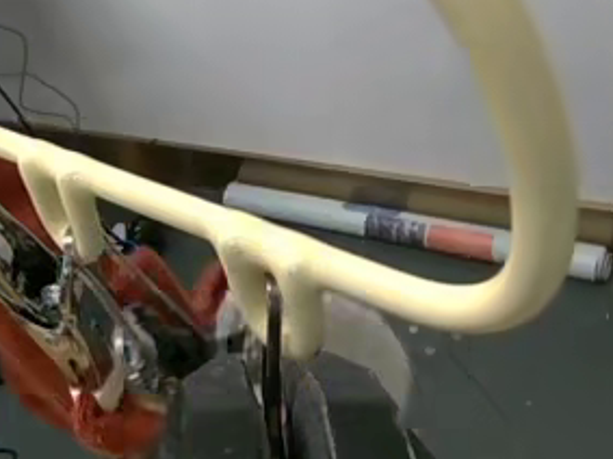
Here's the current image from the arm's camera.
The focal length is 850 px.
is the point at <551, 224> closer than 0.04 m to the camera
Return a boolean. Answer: False
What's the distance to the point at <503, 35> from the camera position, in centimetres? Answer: 6 cm.
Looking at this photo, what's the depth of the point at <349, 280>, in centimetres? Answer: 8 cm.
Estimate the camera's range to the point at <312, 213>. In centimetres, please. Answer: 137 cm.
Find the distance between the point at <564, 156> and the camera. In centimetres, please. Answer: 7 cm.
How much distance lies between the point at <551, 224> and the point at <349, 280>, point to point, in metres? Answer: 0.02 m.
